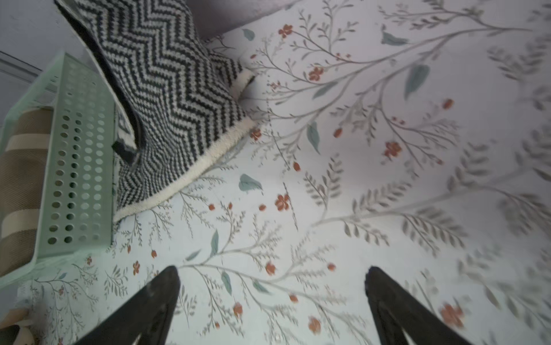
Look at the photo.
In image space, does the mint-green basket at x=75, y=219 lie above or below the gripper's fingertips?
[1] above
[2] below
1
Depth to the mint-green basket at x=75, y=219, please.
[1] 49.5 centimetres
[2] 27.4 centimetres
2
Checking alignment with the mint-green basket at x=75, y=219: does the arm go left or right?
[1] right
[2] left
2
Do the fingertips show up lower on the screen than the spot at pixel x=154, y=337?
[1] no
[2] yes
1
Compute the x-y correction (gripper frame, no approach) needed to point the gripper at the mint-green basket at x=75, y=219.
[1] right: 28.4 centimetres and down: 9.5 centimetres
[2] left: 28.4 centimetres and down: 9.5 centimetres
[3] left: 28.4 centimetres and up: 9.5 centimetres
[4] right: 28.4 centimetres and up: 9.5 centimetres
2
